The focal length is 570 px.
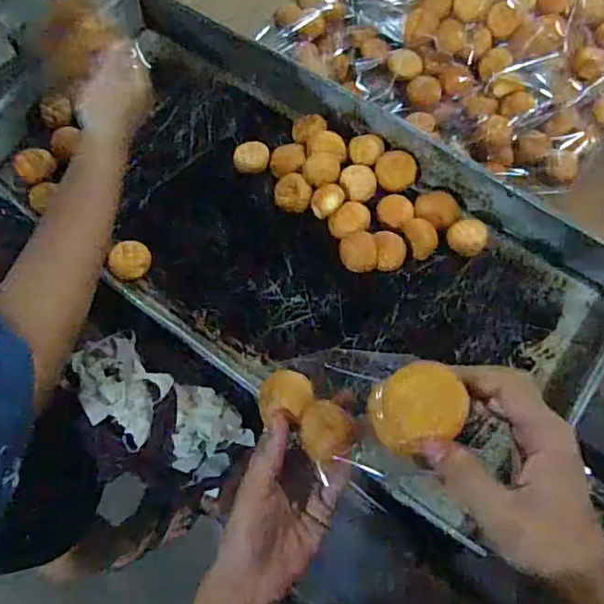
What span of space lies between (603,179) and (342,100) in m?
0.380

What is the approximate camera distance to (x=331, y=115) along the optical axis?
771 mm

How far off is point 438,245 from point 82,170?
422 mm

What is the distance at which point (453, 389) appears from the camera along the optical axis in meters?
0.349

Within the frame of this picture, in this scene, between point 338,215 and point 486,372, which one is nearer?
point 486,372

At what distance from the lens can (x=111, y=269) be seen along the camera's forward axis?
712 mm

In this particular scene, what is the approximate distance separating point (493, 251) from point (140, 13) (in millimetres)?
642

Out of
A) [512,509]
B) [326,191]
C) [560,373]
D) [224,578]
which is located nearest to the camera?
[512,509]

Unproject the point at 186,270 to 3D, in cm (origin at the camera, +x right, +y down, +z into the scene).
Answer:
(-14.8, -4.1, 73.8)

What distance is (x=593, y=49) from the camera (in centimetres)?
75.3

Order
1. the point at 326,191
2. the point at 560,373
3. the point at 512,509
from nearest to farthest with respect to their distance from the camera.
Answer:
1. the point at 512,509
2. the point at 560,373
3. the point at 326,191

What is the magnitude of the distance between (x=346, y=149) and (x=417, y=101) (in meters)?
0.176

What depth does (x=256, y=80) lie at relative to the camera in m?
0.808

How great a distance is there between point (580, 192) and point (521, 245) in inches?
5.74

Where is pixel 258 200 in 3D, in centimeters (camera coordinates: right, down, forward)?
(-5.8, -13.5, 75.7)

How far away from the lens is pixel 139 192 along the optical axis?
78.3cm

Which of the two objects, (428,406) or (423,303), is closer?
(428,406)

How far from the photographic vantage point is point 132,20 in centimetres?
87.3

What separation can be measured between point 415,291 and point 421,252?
0.050m

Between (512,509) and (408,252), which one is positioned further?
(408,252)

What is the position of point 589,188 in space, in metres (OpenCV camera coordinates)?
(0.399, -0.158, 0.782)

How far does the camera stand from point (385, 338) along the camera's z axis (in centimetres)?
69.0

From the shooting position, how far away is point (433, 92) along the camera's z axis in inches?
32.39
